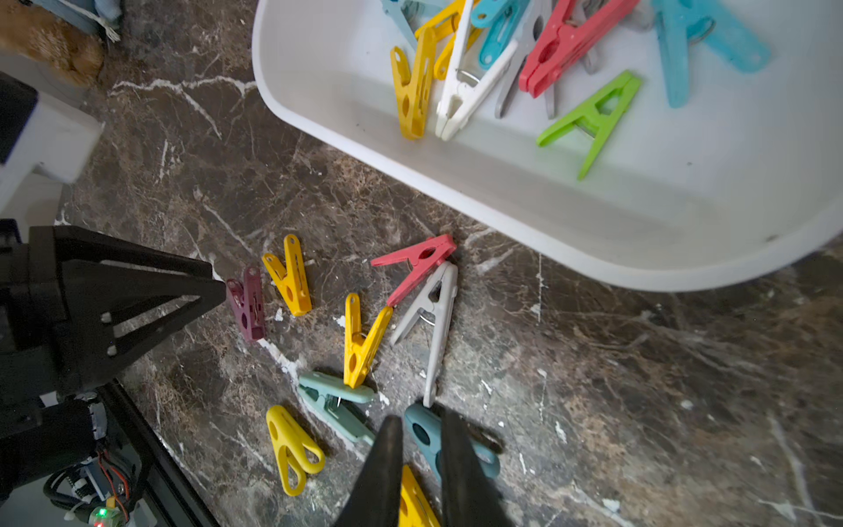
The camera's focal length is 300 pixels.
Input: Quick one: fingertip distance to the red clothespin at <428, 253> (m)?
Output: 0.102
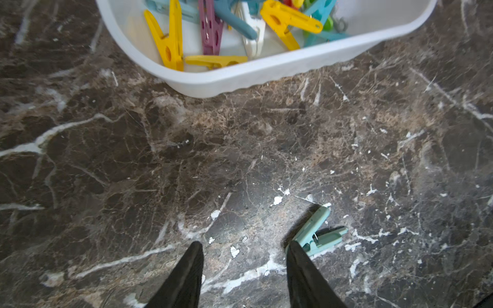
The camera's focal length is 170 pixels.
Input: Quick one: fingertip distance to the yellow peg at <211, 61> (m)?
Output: 0.139
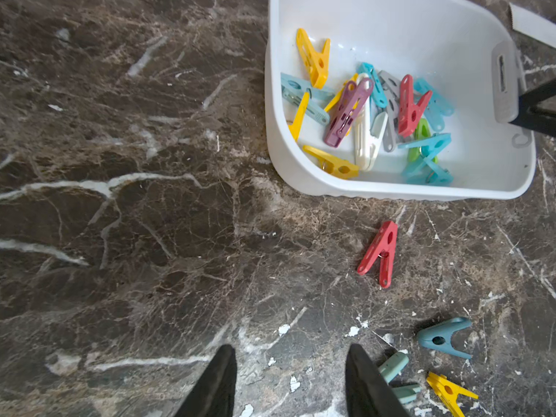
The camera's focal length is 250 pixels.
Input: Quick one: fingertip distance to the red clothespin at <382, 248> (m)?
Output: 0.150
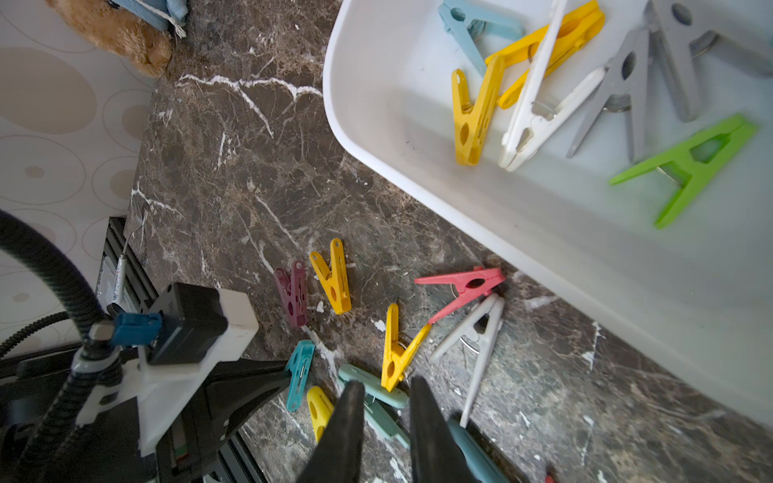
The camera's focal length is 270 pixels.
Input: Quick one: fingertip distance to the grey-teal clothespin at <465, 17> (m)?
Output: 0.197
